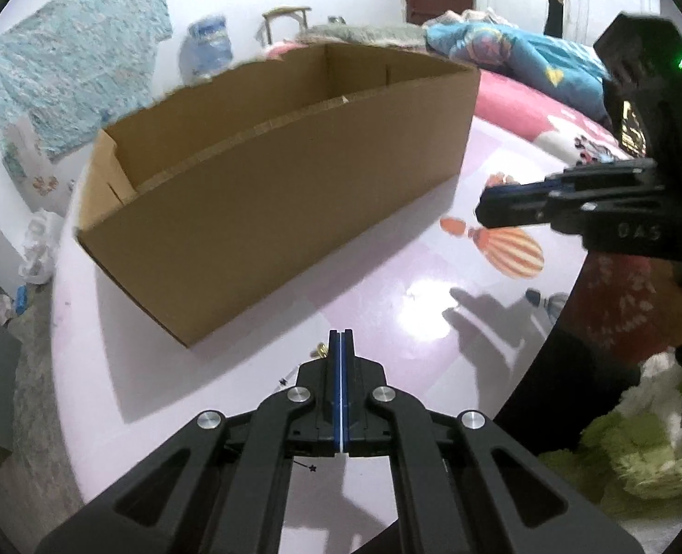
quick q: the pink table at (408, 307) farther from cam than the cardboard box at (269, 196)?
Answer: yep
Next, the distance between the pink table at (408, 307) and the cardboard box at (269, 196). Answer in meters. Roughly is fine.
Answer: That's roughly 0.11 m.
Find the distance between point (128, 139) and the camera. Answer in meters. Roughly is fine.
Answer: I'd estimate 0.21 m.
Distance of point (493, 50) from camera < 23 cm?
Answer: nope
